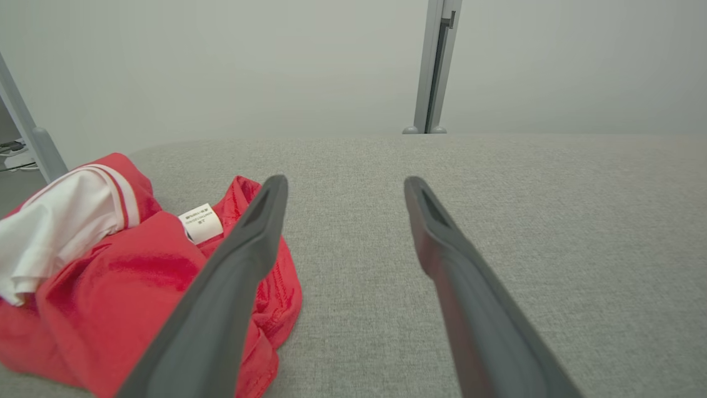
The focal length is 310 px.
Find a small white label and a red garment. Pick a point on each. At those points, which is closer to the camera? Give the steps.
Small white label: at (201, 220), depth ~ 25.2 cm
Red garment: at (73, 339), depth ~ 14.0 cm
Comparison: 14.0 < 25.2
Closer: red garment
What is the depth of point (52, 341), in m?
0.159
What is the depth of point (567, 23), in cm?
62.5
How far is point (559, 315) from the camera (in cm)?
20.1
